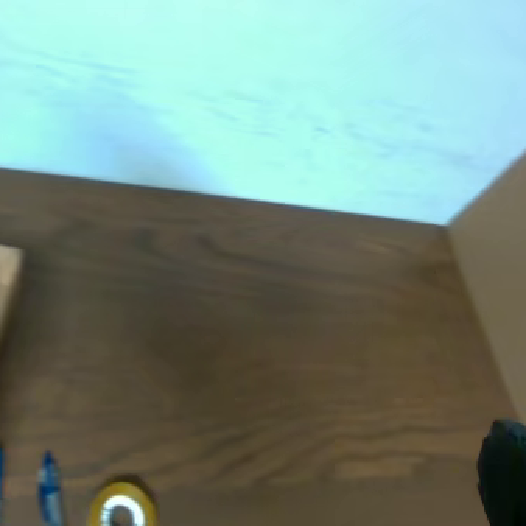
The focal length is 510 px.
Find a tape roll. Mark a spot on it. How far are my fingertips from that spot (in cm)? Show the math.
Where the fingertips would meet: pixel (229, 463), depth ~ 9.5 cm
Tape roll: pixel (115, 495), depth ~ 42.1 cm
Ahead = object depth - fingertip depth = 42.1 - 9.5 = 32.6 cm
Right of the fingertips ~ -9.6 cm
Down from the fingertips ~ 14.7 cm
Total distance = sqrt(ahead**2 + right**2 + down**2) = sqrt(32.6**2 + (-9.6)**2 + 14.7**2) = 37.0 cm
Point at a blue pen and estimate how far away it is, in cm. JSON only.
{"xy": [50, 492], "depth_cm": 41.4}
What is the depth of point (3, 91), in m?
0.49
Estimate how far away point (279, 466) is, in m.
0.49
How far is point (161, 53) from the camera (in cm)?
47.9
